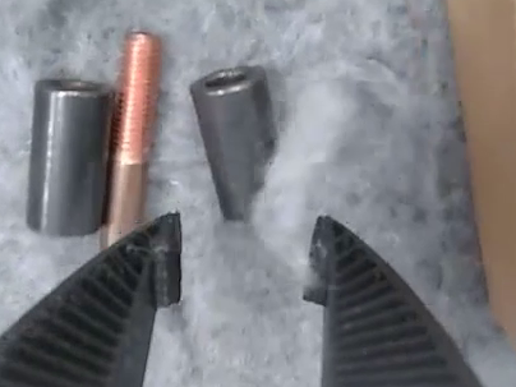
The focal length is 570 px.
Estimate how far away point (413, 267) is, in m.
0.166
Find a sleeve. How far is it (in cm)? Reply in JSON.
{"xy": [235, 139], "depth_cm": 14.3}
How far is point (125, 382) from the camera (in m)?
0.095
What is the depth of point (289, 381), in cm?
17.4
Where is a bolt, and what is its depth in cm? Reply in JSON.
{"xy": [130, 121], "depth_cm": 14.3}
